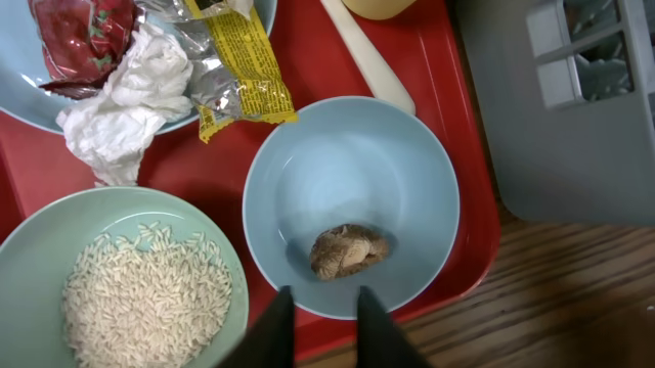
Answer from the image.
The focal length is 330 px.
Compared with the red serving tray at (194, 170), is the light blue bowl at (351, 167) further right or left in the photo?
A: left B: right
B
After the gripper moves 200 mm in its pointing direction, are the fingertips beyond the point level with the light blue bowl at (351, 167)?
A: Yes B: No
A
Is my hand over to the right of the white tissue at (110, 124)?
A: No B: Yes
B
